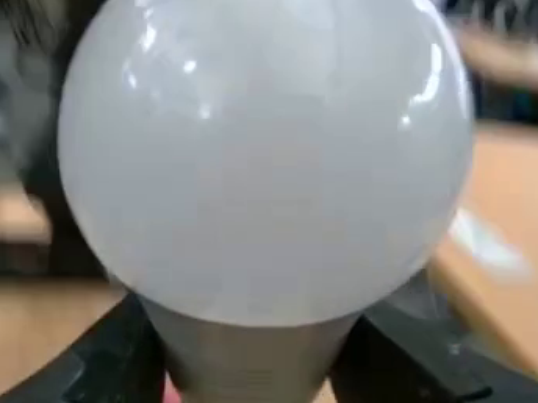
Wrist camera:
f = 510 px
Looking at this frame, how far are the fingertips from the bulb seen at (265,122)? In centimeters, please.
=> About 6 cm straight-line.
